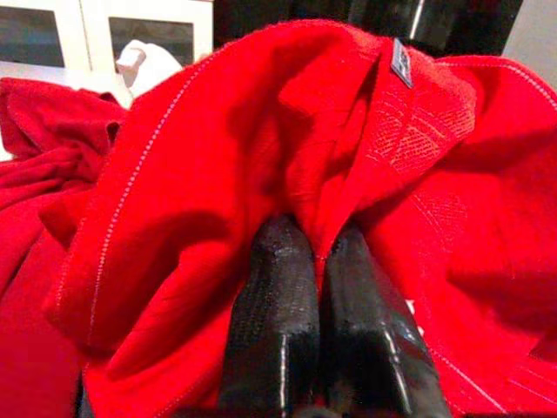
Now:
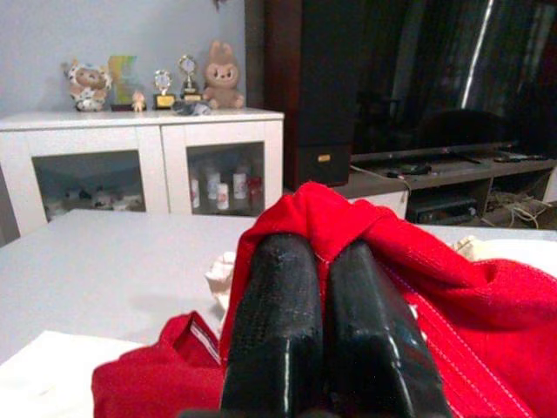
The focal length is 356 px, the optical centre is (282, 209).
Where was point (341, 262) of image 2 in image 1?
on the gripper
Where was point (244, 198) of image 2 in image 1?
hidden
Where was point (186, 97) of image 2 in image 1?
out of view
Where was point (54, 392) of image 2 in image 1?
out of view
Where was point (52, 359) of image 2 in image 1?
out of view
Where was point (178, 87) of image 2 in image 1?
out of view
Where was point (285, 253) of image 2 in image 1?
on the gripper
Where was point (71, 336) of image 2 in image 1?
out of view
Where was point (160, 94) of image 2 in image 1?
out of view
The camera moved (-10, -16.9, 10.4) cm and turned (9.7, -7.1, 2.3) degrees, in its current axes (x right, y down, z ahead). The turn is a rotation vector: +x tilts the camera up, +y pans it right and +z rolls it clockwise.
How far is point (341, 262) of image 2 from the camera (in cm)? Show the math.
Same point in image 1: it moves with the camera, so can't triangulate
Estimated depth ~ 7.6 cm
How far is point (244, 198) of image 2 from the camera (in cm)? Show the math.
Same point in image 1: hidden, so can't triangulate
Estimated depth ~ 123.9 cm
